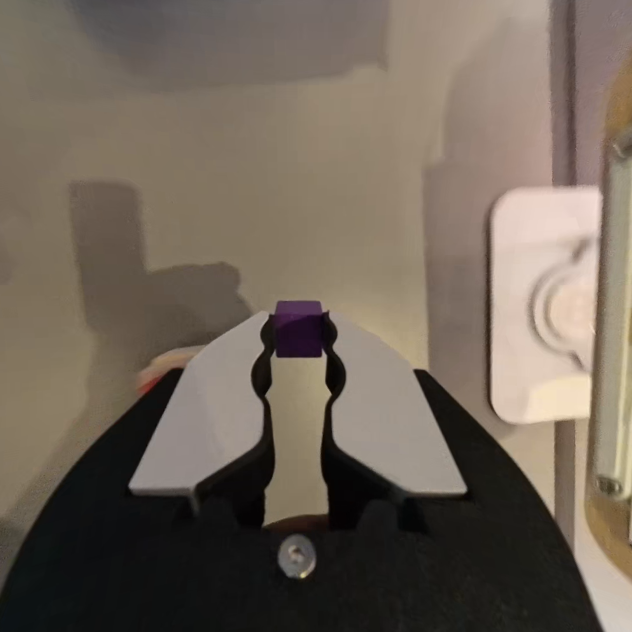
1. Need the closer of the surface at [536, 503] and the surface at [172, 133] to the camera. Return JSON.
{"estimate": "surface at [536, 503]"}
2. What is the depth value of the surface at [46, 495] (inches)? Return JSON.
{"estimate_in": 9.9}
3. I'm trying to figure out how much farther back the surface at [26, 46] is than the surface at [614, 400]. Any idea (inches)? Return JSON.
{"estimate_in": 2.1}
